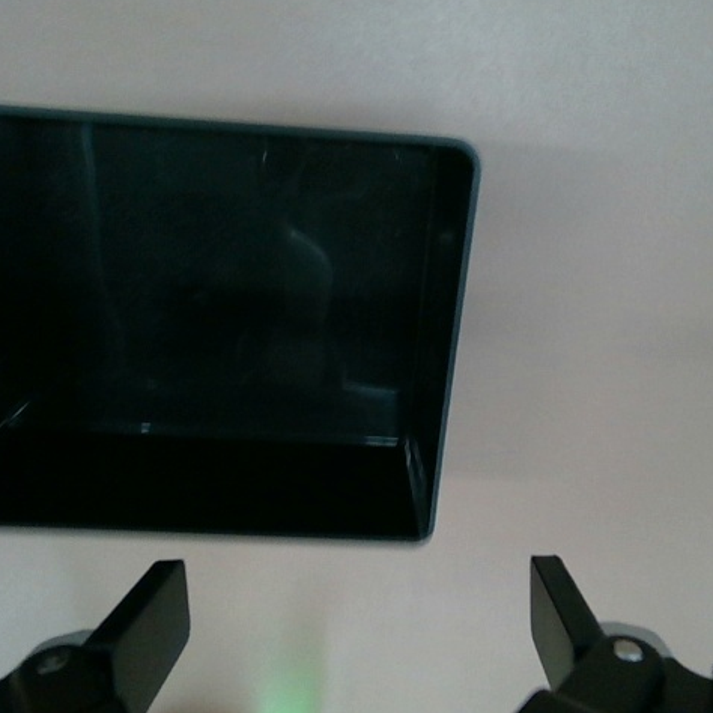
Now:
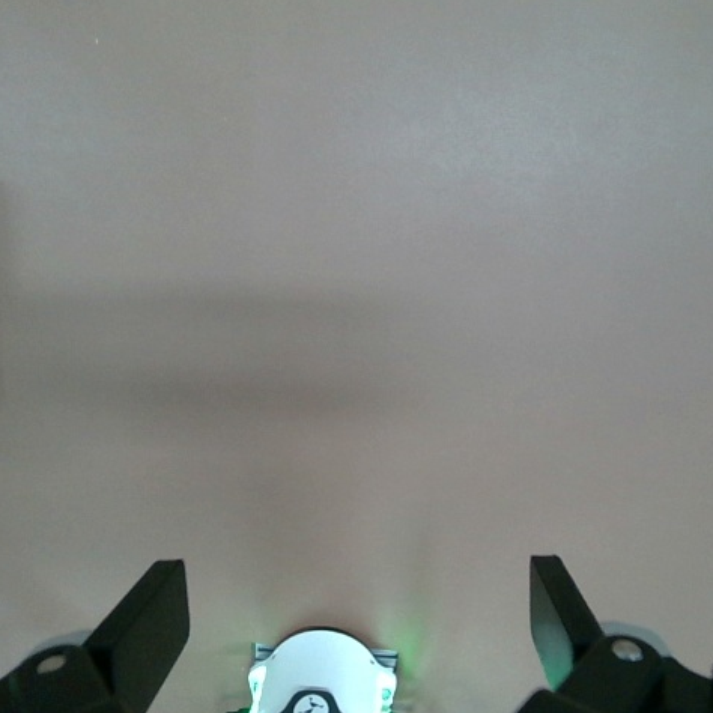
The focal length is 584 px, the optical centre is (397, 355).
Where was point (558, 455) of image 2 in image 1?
[473, 542]
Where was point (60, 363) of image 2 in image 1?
out of view
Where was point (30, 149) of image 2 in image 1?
out of view
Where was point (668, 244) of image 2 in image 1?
[646, 267]
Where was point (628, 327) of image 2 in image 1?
[576, 384]
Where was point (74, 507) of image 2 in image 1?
out of view
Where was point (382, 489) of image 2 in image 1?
[236, 582]
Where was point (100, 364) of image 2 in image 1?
out of view
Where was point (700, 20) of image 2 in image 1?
out of view
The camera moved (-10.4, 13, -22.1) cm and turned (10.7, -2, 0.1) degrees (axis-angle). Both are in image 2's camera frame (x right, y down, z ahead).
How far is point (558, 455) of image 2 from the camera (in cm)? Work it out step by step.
In image 1: (473, 542)
Lens distortion: small
Corrected for the turn = (473, 542) rotated by (-10.7, 2, -0.1) degrees = (502, 673)
Parallax in y = 673 - 455 = 218 px
Pixels from centre = 673 - 355 = 318 px
Depth = (focal length * move down - pixels from centre * move ahead) / parallax = (584 * 13 - 318 * (-22.1)) / 218 = (7592 - (-7027.8)) / 218 = 14619.8 / 218 = 67.1 cm
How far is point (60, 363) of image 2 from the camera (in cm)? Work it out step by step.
In image 1: out of view, so can't triangulate
Estimated depth ≈ 64.6 cm
